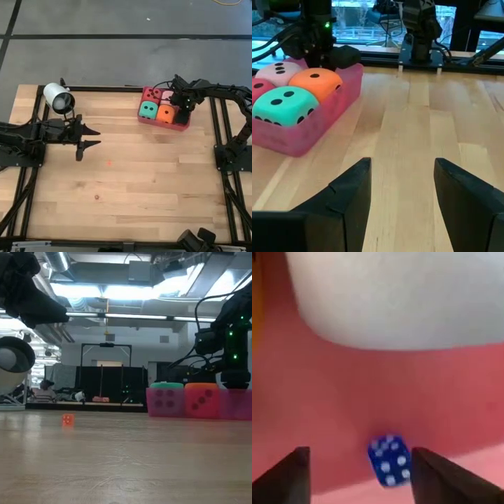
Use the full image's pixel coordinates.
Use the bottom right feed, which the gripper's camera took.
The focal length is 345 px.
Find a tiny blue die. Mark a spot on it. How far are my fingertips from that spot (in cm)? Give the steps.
Where the fingertips would meet: at (366, 463), depth: about 10.9 cm
Tiny blue die: at (389, 461), depth: about 12.1 cm
Ahead = object depth - fingertip depth = 12.1 - 10.9 = 1.2 cm
Right of the fingertips: about 0.9 cm
Down from the fingertips: about 0.1 cm
Total distance = sqrt(ahead^2 + right^2 + down^2) = sqrt(1.2^2 + 0.9^2 + 0.1^2) = 1.5 cm
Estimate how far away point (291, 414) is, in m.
0.123
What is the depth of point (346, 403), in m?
0.124
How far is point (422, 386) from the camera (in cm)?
12.6
